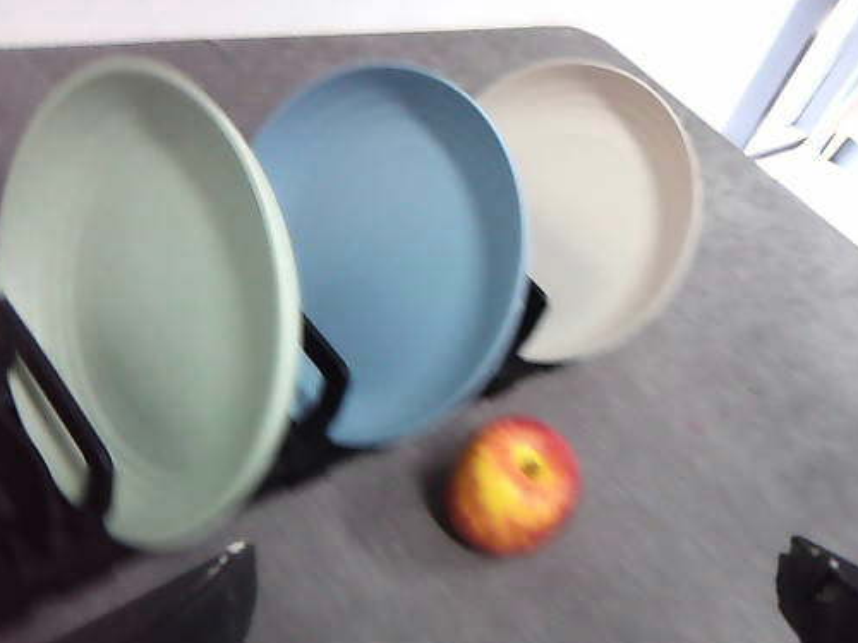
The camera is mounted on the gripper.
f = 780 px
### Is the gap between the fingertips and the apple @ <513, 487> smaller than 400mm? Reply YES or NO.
YES

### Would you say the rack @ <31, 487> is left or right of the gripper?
Left

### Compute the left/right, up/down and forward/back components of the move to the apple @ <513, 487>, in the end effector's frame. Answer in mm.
4mm to the left, then 110mm down, then 254mm forward

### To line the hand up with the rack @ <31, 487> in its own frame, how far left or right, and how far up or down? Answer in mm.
223mm to the left, then 87mm down

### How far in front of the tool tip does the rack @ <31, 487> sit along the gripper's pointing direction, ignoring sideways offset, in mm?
207mm

